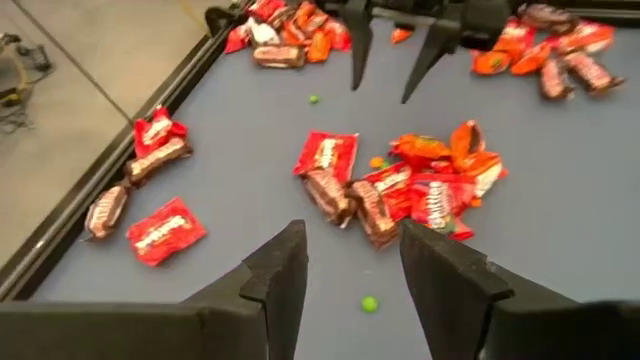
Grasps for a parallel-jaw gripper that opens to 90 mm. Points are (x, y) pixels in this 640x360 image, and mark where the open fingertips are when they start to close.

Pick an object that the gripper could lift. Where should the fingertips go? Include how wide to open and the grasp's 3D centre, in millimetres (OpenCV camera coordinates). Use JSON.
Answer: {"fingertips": [[127, 138], [183, 119]], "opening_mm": 85, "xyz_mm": [-248, -81, 480]}

